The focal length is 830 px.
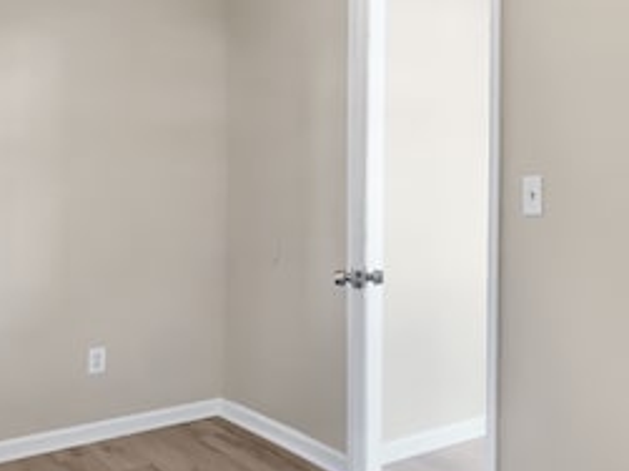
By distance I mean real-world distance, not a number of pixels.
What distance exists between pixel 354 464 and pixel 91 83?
2.26m

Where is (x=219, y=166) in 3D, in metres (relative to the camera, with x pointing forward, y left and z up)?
(4.36, 0.48, 0.36)

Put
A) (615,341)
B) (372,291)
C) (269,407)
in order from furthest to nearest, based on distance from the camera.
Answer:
(269,407)
(372,291)
(615,341)

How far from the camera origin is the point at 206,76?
14.0ft

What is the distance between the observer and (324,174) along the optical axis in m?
3.65

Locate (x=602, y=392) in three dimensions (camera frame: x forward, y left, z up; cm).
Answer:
(239, -84, -45)

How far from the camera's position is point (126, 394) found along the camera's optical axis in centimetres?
421

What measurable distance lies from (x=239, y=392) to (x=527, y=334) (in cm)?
205

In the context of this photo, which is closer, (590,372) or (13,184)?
(590,372)

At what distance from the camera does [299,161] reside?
3.81 meters

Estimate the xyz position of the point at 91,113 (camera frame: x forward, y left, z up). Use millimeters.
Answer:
(4009, 1043, 582)

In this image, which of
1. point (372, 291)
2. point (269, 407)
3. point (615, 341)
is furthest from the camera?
point (269, 407)

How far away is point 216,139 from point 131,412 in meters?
1.41

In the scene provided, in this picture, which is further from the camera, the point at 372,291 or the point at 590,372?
the point at 372,291

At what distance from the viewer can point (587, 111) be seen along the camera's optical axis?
2.36 m

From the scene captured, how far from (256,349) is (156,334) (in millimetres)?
515

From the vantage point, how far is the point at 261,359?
4.12m

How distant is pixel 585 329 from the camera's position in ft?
7.98

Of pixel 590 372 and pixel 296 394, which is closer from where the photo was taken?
pixel 590 372

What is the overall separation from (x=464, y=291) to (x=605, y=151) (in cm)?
163

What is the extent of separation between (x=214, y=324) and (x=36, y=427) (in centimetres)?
95

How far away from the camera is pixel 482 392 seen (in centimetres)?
404

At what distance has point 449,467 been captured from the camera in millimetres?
3634
